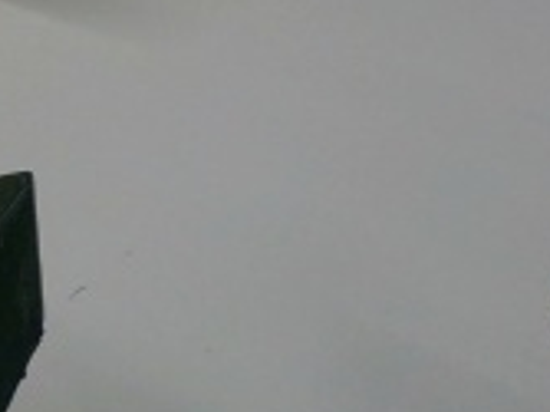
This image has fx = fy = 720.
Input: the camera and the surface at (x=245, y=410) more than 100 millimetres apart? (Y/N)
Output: Y
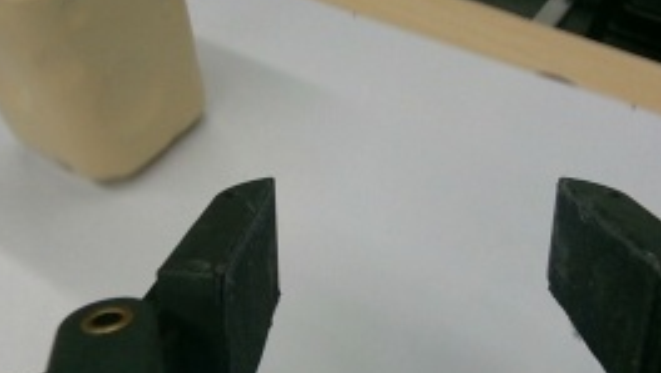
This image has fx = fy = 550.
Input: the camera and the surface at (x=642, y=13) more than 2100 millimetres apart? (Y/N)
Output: N
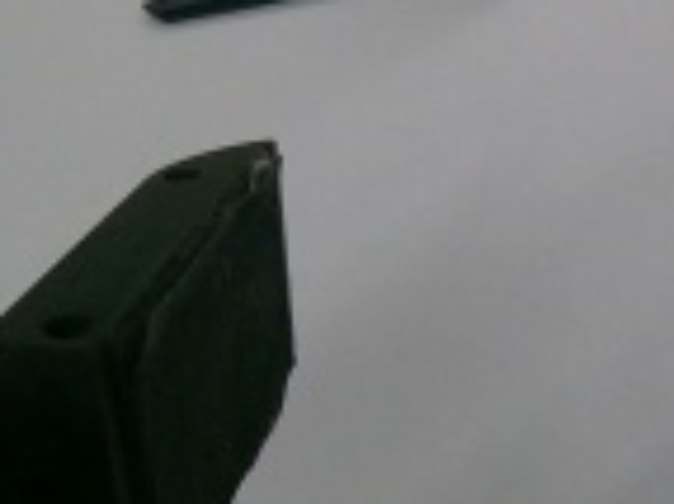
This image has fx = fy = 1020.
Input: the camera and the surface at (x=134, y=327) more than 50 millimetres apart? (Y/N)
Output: Y
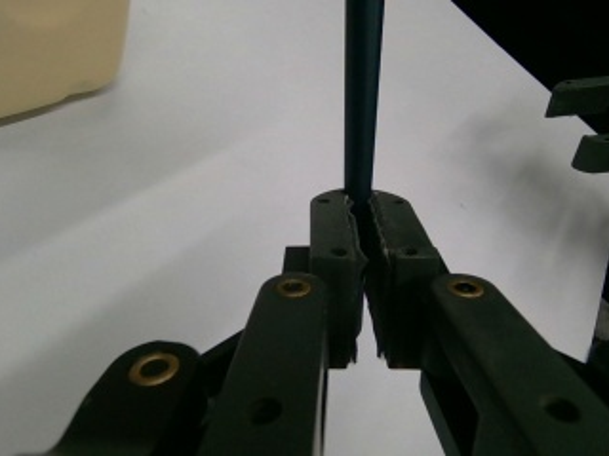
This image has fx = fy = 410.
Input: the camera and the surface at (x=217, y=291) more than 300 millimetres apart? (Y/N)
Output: N
